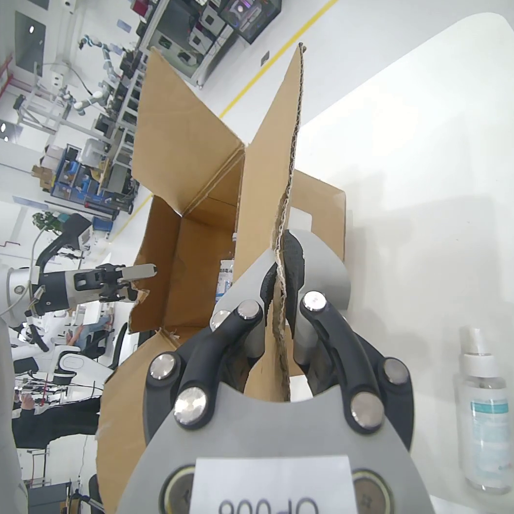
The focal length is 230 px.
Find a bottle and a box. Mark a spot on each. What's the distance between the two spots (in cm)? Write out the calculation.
Bottle: pixel (482, 404), depth: about 18.5 cm
Box: pixel (212, 186), depth: about 35.7 cm
Offset in the image plane: about 36.5 cm
Depth offset = 35.7 - 18.5 = 17.2 cm
Straight-line distance = sqrt(offset in the image plane^2 + depth offset^2) = sqrt(36.5^2 + 17.2^2) = 40.3 cm
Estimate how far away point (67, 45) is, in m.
4.241
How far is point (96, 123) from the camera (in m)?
4.206
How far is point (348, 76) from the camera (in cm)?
127.4
